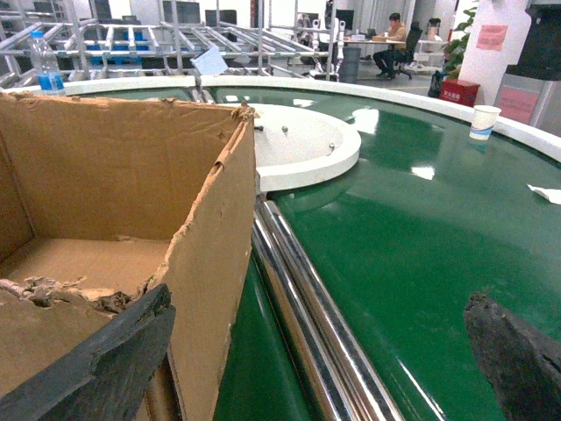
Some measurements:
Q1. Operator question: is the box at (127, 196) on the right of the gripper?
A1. no

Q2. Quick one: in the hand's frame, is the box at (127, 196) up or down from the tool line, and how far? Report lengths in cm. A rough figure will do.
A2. 14 cm down

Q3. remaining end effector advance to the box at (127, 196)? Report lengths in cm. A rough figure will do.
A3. 33 cm

